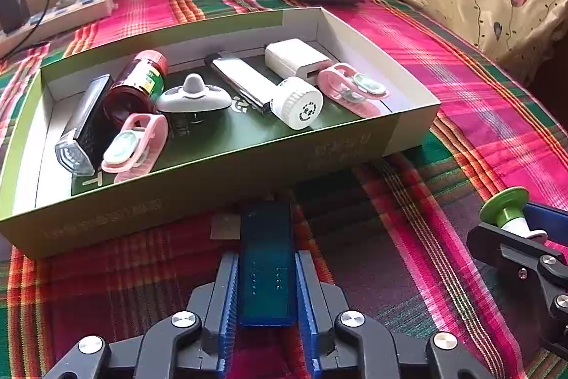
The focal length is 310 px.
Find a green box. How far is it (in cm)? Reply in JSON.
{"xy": [185, 201], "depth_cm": 13.2}
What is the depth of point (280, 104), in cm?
16.8
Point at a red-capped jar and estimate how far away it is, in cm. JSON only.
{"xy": [137, 82], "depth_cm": 16.0}
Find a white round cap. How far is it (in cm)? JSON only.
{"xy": [298, 101], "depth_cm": 16.4}
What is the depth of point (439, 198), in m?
0.155
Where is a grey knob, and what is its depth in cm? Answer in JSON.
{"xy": [193, 89], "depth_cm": 16.9}
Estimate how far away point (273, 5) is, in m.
0.339
